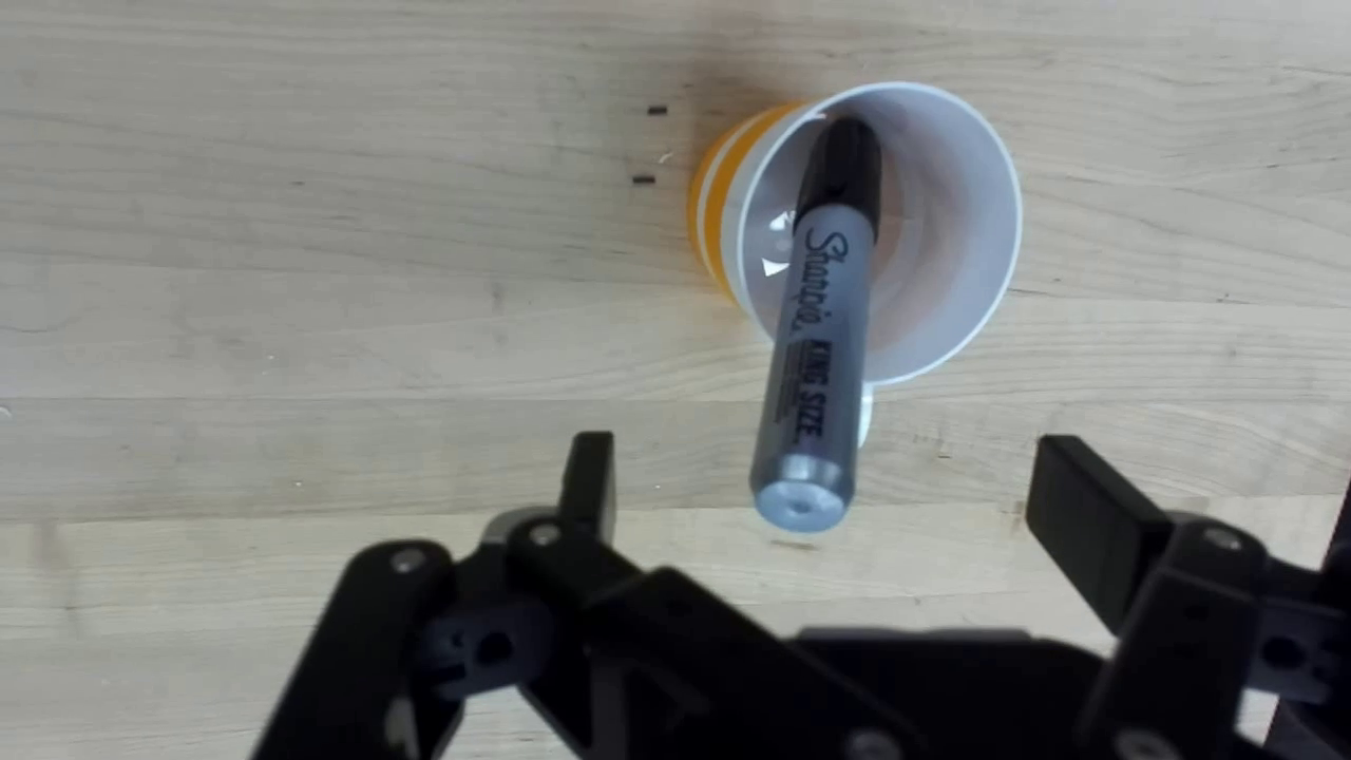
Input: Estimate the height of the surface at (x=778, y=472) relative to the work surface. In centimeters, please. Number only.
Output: 13
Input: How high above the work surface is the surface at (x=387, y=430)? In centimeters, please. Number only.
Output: 0
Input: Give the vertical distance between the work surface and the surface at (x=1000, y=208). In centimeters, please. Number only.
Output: 8
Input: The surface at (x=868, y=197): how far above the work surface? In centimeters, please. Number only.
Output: 6
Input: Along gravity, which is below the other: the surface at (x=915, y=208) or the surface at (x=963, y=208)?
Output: surface at (x=915, y=208)
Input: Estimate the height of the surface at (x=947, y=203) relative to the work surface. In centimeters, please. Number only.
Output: 6
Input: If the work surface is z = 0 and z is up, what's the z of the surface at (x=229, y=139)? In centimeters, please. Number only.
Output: 0
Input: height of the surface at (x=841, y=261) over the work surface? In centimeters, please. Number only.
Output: 8
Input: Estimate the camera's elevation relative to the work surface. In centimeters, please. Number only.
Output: 26
